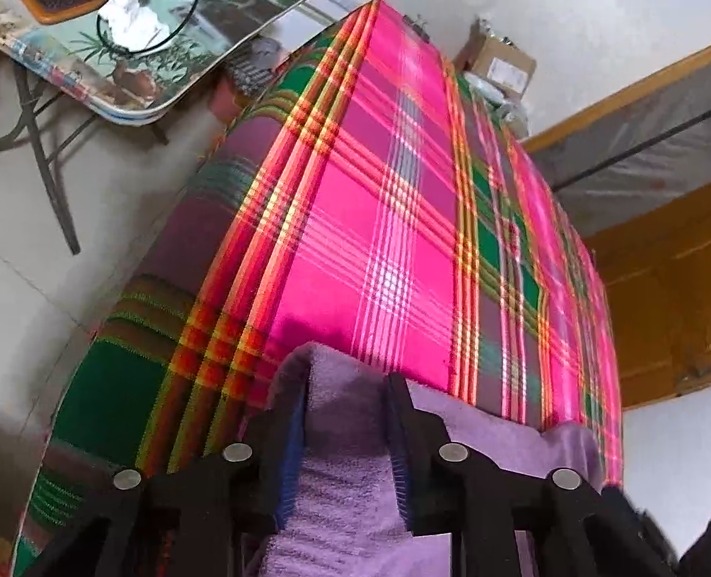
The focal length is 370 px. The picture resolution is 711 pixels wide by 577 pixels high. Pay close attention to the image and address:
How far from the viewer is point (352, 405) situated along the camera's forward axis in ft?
0.398

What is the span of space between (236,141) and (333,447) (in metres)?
0.138

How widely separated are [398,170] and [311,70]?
0.089 meters

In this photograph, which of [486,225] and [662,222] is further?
[662,222]

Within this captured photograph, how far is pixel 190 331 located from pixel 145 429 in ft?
0.122

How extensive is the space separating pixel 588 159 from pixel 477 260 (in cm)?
170.0

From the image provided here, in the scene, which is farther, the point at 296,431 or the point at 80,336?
the point at 80,336

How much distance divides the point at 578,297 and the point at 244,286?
0.512 meters

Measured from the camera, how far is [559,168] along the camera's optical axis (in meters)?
1.568

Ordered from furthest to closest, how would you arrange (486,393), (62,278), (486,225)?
1. (62,278)
2. (486,225)
3. (486,393)

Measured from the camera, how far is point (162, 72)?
273mm

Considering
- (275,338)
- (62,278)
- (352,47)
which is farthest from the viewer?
(62,278)

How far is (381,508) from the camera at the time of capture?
11.5 centimetres

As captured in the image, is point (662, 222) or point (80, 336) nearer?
point (80, 336)

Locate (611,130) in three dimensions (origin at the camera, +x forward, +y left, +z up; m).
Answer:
(1.308, -1.198, 0.733)

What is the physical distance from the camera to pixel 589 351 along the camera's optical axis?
455 millimetres

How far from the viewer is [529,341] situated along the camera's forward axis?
301mm

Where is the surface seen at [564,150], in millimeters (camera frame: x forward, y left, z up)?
(1488, -1004, 658)

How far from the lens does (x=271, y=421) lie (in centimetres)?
9.1

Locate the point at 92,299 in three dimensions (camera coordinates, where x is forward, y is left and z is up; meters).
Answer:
(0.647, 0.562, -0.025)

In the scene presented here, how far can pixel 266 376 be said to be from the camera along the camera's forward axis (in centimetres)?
13.1

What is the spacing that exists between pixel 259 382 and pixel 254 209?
0.072 metres

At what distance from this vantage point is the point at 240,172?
15.0cm
